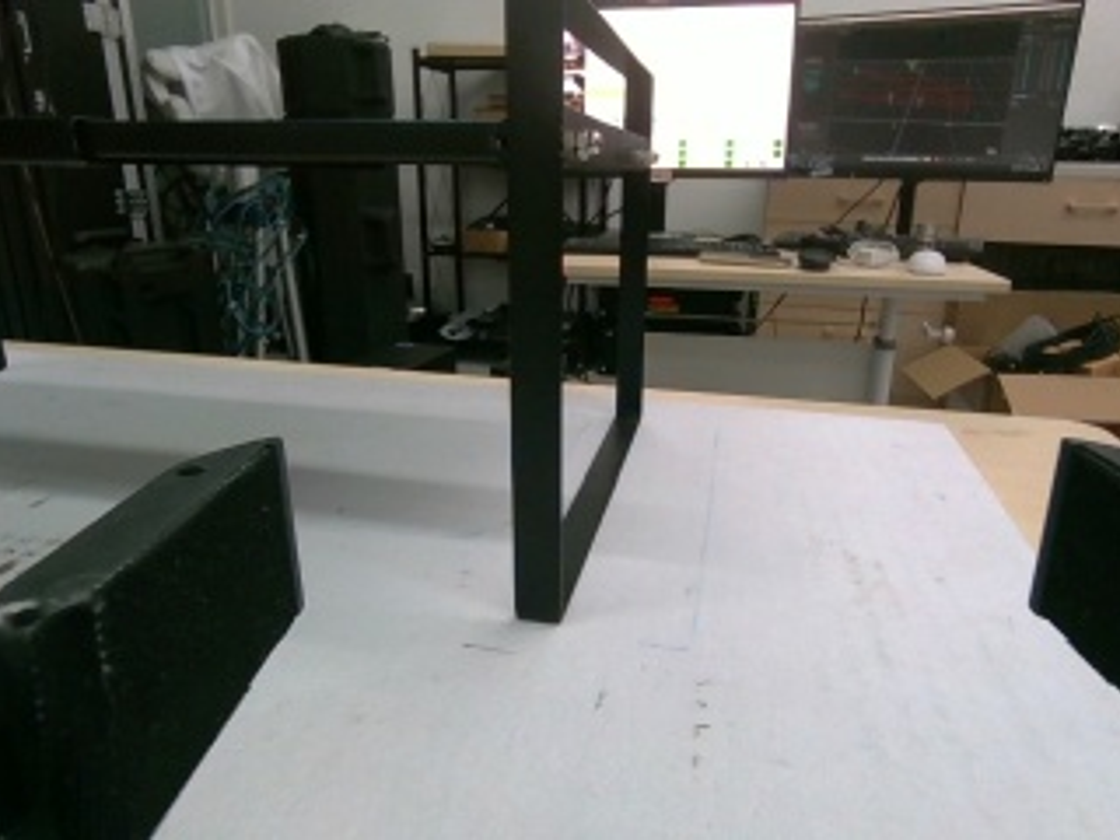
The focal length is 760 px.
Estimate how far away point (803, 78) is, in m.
1.550
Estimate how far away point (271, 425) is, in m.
0.411
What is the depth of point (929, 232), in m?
1.390
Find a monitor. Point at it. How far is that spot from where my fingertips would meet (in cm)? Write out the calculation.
Where the fingertips would meet: at (654, 462), depth ~ 11.2 cm
Monitor: at (925, 89), depth ~ 149.9 cm
Ahead = object depth - fingertip depth = 149.9 - 11.2 = 138.7 cm
Right of the fingertips ~ 64.8 cm
Down from the fingertips ~ -65.8 cm
Straight-line distance = sqrt(ahead**2 + right**2 + down**2) = sqrt(138.7**2 + 64.8**2 + (-65.8)**2) = 166.6 cm
